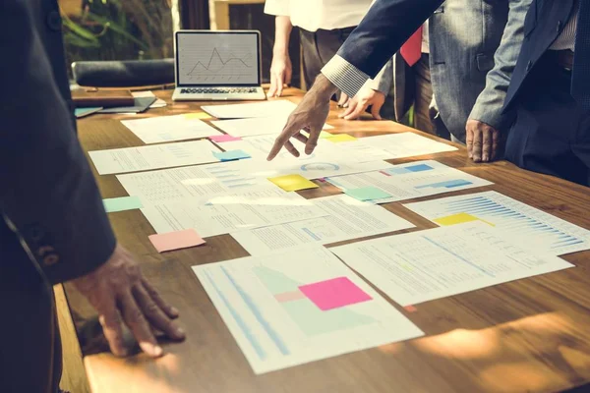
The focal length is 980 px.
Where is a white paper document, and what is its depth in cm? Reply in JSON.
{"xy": [444, 261], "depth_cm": 130.3}
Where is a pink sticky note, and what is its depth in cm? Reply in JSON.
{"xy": [334, 293], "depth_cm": 123.3}
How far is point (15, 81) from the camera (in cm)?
108.3
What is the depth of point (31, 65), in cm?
109.1
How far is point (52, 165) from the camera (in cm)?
109.6
